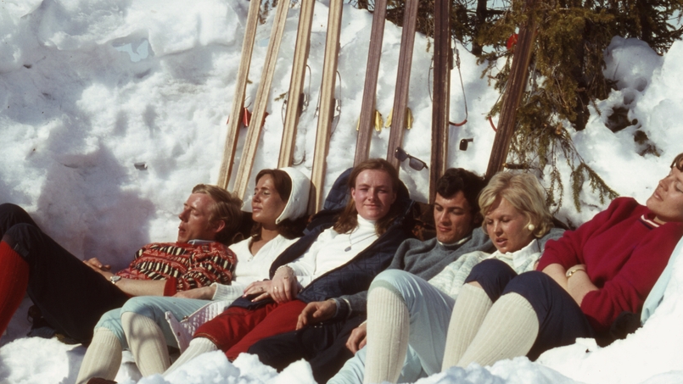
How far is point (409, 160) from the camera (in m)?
4.633
